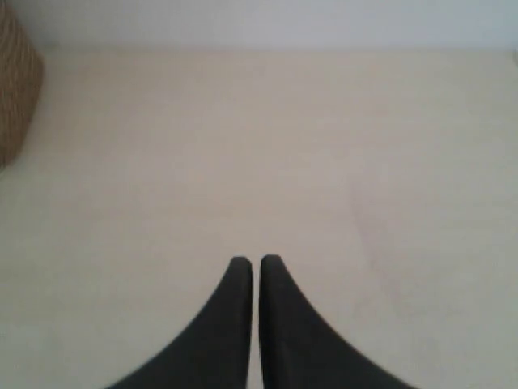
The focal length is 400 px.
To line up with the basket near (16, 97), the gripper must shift left.
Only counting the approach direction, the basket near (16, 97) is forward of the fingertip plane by 281 millimetres.
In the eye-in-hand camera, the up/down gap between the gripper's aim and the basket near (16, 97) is 11 millimetres up.
